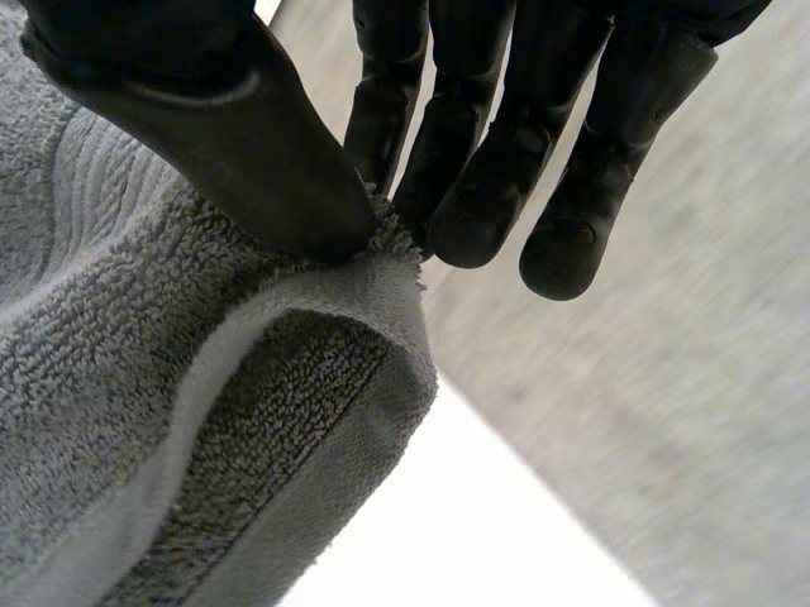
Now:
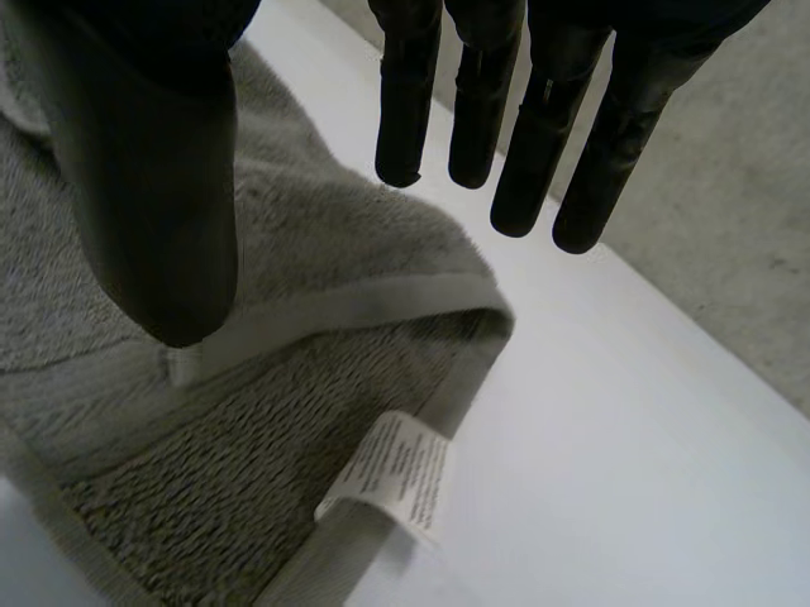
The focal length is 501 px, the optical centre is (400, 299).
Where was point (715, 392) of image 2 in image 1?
out of view
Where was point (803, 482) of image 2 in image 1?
out of view
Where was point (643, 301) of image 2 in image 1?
[533, 518]
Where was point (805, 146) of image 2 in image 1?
[659, 397]
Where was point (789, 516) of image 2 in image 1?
out of view
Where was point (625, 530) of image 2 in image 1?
out of view
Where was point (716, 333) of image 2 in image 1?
[606, 544]
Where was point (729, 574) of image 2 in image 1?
out of view
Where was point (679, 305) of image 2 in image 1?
[574, 515]
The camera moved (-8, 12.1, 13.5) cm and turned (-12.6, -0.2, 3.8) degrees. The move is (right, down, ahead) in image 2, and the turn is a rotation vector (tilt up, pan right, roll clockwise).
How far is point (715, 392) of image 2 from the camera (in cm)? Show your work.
In image 1: out of view, so can't triangulate
Depth: about 46.0 cm
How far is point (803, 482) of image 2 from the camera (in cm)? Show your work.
In image 1: out of view, so can't triangulate
Depth: about 42.5 cm
